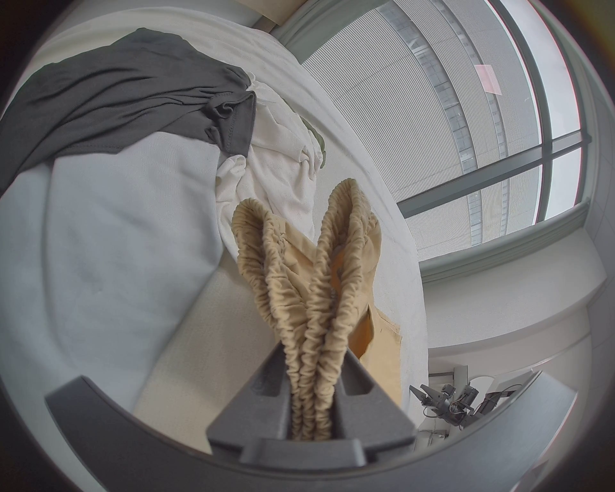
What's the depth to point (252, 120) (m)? 0.144 m
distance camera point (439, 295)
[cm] 152.2 cm
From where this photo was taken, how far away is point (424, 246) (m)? 1.456 m
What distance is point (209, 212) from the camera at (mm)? 113 mm
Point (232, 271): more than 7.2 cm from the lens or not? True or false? True
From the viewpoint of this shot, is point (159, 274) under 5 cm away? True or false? False
